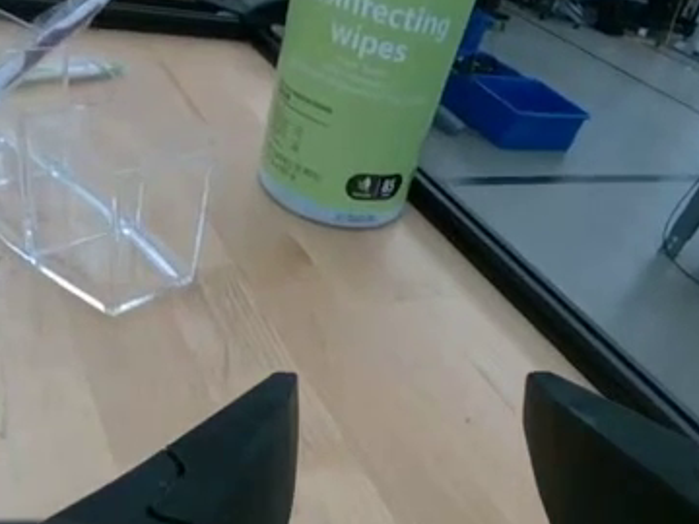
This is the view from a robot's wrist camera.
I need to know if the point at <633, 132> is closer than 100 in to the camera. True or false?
false
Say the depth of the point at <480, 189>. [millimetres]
around 2696 mm
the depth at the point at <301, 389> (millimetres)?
around 288 mm
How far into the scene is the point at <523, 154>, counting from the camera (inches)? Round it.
around 125 in
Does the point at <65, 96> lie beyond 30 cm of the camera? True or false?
true
